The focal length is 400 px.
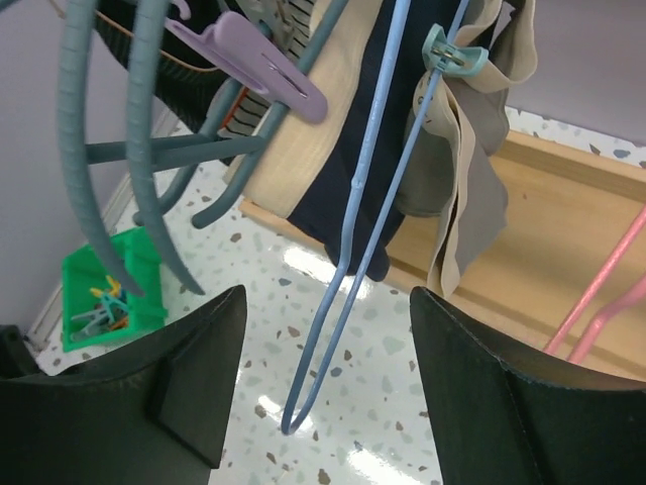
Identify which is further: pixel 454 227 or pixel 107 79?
pixel 107 79

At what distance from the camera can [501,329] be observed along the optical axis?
440mm

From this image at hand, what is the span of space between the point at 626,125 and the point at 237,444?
652 mm

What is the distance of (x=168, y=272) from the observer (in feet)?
2.061

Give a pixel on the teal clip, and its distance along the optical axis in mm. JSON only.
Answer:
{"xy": [454, 59], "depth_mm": 209}

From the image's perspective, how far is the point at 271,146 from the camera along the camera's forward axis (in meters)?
0.183

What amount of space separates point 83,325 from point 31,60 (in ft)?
1.262

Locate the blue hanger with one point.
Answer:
(359, 182)

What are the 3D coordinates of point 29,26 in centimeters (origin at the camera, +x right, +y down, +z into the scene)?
(-41.3, -30.4, 53.8)

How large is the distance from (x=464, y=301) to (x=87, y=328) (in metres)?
0.512

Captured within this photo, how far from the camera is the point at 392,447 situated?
1.595 feet

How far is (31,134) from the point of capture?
59.4 centimetres

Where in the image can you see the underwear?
(459, 163)

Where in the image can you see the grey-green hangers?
[146, 101]

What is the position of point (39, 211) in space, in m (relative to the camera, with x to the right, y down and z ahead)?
(-0.483, -0.061, 0.650)

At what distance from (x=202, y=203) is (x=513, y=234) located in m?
0.469

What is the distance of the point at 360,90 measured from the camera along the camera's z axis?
199 mm

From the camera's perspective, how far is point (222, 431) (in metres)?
0.118

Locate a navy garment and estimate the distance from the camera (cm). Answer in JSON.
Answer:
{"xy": [348, 121], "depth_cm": 19.9}

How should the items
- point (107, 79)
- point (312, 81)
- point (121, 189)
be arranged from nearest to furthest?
1. point (312, 81)
2. point (107, 79)
3. point (121, 189)

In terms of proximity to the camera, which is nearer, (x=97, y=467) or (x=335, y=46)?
(x=97, y=467)

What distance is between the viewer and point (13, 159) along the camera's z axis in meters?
0.587
